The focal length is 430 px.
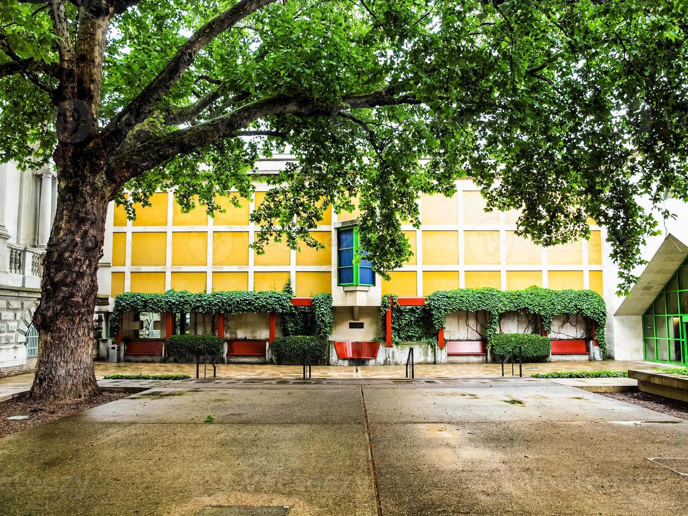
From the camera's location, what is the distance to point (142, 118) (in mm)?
7891

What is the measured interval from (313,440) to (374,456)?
95 centimetres

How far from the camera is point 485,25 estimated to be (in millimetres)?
7816

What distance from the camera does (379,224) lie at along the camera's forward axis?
1210cm

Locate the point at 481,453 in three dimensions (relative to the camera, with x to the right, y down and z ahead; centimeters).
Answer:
(159, 225, 498)

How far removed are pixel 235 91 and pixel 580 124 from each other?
711 cm

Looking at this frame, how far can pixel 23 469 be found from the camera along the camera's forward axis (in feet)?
14.5

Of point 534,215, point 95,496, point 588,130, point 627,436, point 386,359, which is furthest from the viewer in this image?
point 386,359

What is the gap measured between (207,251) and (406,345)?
10.2 m

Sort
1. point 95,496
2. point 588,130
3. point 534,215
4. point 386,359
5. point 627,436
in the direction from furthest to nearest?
point 386,359 > point 534,215 > point 588,130 > point 627,436 > point 95,496

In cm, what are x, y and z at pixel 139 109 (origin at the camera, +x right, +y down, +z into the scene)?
(-367, -266, 774)

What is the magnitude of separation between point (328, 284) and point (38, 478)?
15.9 meters

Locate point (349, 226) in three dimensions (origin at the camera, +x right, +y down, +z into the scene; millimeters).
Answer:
(249, -1348, 18562)

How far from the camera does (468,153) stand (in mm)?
10945

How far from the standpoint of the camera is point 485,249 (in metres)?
20.3

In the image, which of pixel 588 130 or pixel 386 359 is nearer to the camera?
pixel 588 130

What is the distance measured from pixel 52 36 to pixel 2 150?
268 inches

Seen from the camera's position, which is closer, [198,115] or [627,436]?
[627,436]

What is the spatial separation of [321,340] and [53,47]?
43.4 ft

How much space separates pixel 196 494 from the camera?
378 cm

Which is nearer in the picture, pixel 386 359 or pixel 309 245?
pixel 309 245

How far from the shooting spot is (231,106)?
36.8ft

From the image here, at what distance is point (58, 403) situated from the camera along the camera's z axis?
7578mm
